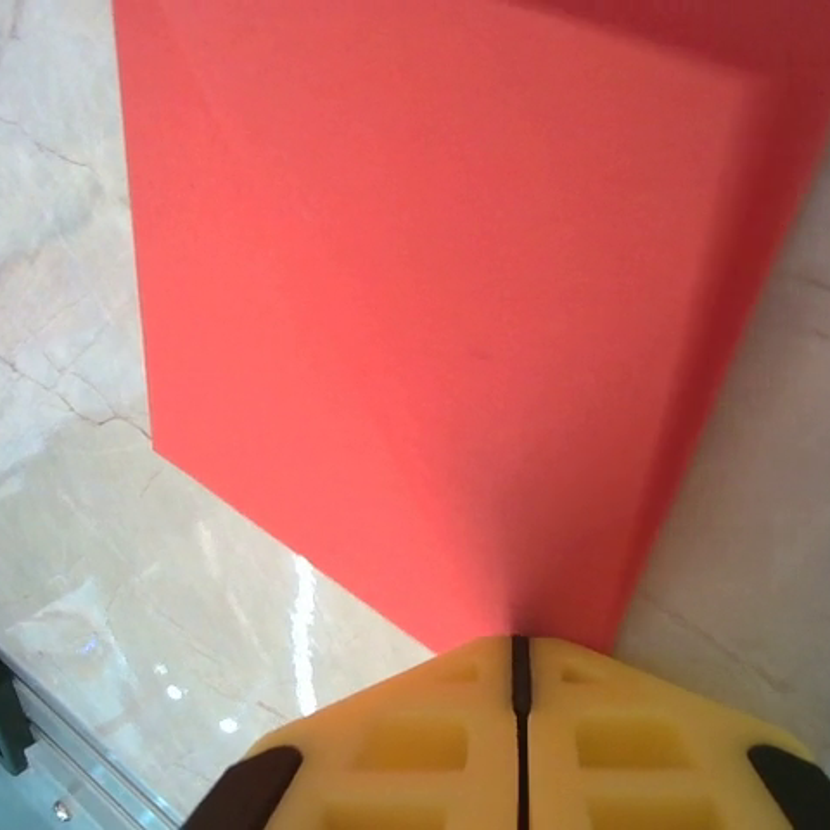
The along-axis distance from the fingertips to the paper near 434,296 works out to 6 millimeters.
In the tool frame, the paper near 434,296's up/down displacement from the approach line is 51 millimeters up.
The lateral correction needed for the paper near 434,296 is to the left.
